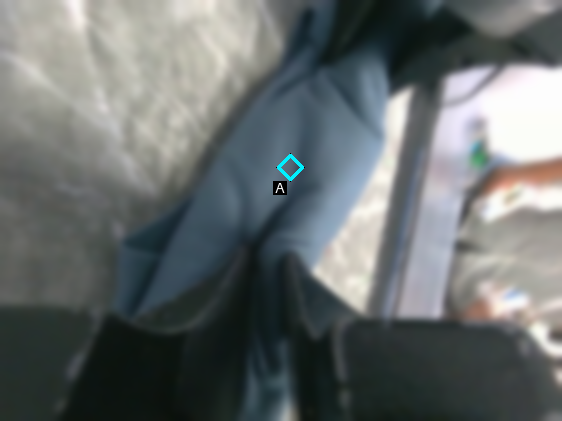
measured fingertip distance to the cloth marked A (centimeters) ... 4.2
